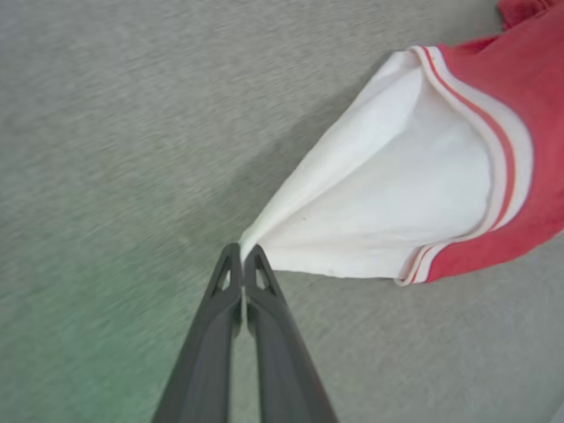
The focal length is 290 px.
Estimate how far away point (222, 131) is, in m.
0.15
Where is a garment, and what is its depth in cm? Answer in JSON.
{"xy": [402, 199], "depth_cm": 14.8}
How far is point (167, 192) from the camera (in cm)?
13.8
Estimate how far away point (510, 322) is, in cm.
18.0
